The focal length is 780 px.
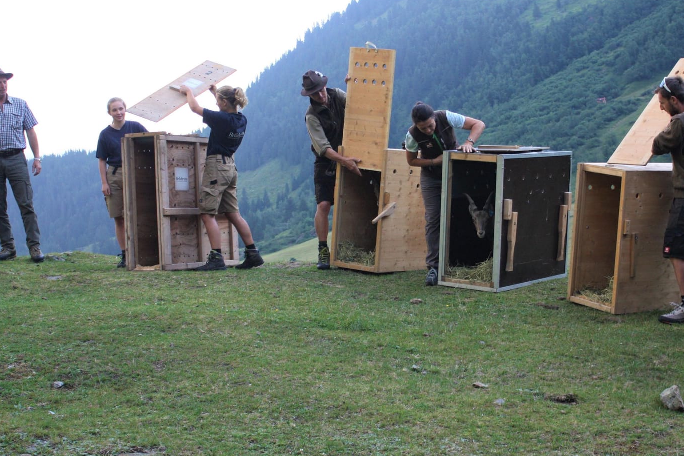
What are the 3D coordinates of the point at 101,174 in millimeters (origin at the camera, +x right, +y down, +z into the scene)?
(-3205, -712, 10603)

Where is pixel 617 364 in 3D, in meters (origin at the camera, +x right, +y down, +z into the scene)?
(2.07, 1.03, 5.79)

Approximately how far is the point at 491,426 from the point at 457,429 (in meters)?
0.21

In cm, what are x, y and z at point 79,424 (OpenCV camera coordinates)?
(-153, 115, 471)

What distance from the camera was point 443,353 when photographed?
20.5 ft

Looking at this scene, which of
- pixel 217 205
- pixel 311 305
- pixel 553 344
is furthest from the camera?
pixel 217 205

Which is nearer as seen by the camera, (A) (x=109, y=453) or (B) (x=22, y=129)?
(A) (x=109, y=453)

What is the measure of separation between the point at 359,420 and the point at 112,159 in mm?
7250

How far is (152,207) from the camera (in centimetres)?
1098

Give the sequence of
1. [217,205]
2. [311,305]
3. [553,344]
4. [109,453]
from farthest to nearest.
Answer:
[217,205]
[311,305]
[553,344]
[109,453]

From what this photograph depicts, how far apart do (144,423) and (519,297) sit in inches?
188

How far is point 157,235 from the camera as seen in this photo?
10930 millimetres

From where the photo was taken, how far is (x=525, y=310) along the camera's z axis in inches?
304

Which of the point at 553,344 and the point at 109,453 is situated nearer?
the point at 109,453

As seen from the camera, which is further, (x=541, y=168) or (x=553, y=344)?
(x=541, y=168)

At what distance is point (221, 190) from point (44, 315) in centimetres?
331

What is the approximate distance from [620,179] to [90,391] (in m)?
5.39

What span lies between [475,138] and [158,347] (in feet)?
14.5

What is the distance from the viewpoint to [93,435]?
4556mm

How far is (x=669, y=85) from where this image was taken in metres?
6.75

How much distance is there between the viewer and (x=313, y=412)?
4.92 meters

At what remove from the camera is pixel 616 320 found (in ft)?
23.8

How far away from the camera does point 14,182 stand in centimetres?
1086
